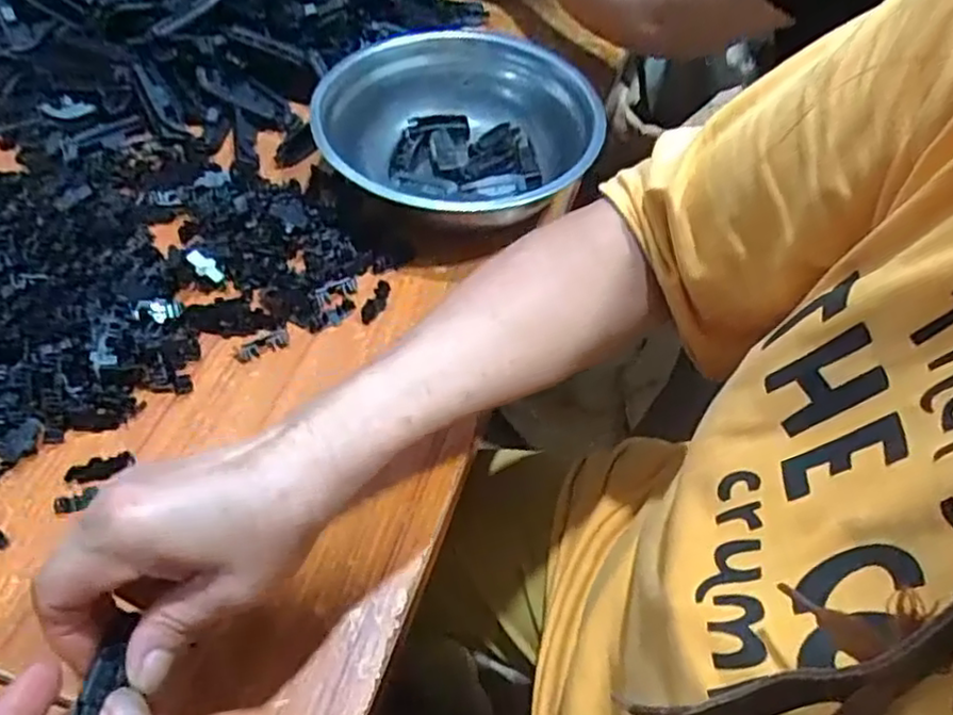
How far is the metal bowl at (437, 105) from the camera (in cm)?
52.1
